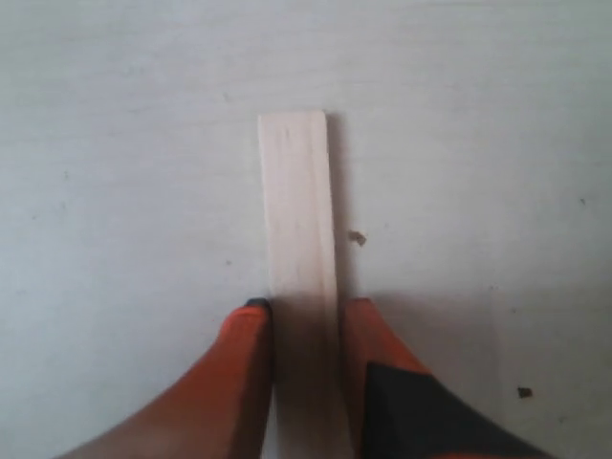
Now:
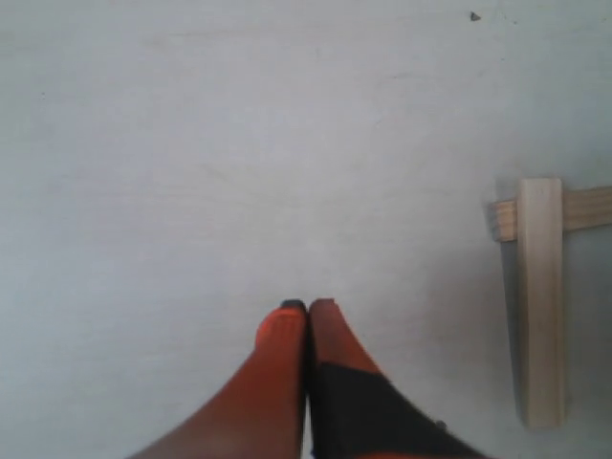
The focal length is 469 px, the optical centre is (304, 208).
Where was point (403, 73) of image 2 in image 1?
out of view
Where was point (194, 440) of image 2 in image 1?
on the gripper
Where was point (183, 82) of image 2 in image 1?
out of view
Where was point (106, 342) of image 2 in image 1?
out of view
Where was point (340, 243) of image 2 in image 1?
out of view
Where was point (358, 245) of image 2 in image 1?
out of view
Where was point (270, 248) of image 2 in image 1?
out of view
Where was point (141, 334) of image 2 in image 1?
out of view
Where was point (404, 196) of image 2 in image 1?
out of view
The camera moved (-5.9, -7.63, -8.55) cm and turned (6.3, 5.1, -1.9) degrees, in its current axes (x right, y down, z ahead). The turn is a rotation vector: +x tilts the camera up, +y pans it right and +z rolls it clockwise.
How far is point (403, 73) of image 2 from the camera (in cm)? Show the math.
Same point in image 1: out of view, so can't triangulate
Estimated depth ≈ 22.2 cm
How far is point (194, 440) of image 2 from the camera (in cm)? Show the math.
Same point in image 1: it moves with the camera, so can't triangulate
Estimated depth ≈ 6.2 cm
